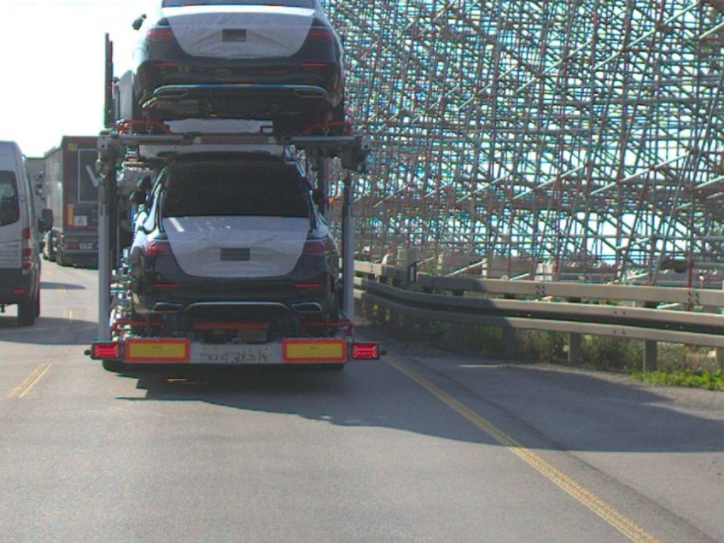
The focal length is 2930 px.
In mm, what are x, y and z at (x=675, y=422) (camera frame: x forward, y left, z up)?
(22406, -2397, -1141)

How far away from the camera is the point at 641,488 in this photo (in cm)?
1680

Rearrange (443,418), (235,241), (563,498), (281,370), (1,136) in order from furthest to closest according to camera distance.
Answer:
1. (1,136)
2. (281,370)
3. (235,241)
4. (443,418)
5. (563,498)

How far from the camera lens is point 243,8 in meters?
25.3

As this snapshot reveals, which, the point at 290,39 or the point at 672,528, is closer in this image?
the point at 672,528

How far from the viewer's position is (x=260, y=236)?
25.1 metres

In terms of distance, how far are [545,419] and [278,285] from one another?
514 centimetres

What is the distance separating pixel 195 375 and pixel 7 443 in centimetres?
867

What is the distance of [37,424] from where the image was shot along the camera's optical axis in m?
21.8

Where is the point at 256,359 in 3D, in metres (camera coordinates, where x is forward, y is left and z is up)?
(25.29, 0.91, -0.76)

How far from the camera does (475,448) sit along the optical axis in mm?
19583

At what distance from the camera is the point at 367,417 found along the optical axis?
22.8 m

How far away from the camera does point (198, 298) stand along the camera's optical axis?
82.1 feet

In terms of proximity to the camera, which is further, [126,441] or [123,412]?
[123,412]

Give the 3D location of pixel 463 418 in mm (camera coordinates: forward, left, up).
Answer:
(22744, -785, -1138)

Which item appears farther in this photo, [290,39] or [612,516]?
[290,39]

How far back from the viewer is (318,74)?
25.0 meters

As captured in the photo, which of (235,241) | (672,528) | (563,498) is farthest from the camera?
(235,241)

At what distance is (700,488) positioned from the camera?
55.1 ft

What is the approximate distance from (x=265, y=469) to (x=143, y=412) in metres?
5.30

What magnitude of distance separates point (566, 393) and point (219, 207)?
3.50 metres

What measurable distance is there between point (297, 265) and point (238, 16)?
2180 millimetres

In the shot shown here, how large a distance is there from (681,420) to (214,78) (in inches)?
213
